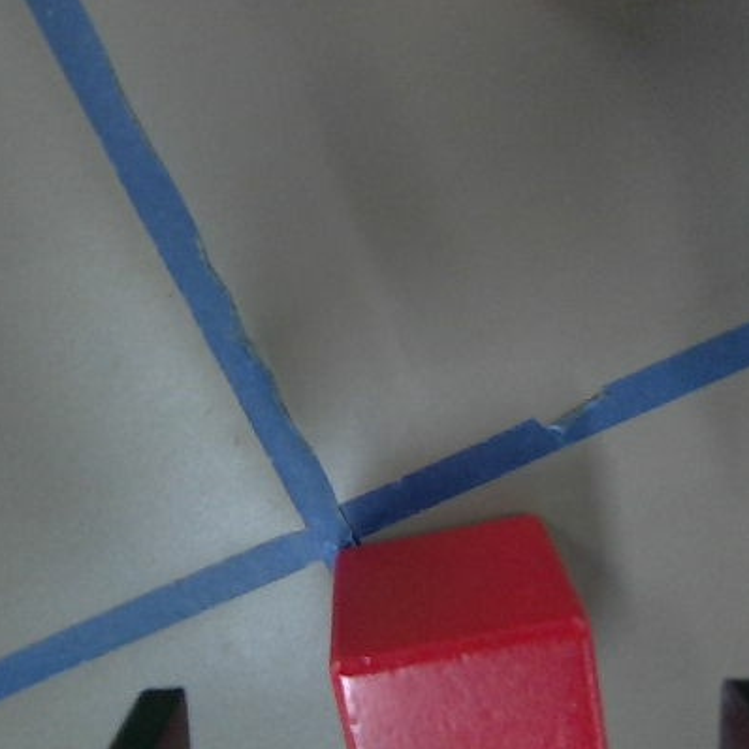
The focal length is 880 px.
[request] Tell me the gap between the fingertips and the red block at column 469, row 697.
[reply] Distance from the claw tips to the red block at column 469, row 697 is estimated at 0.4 centimeters.
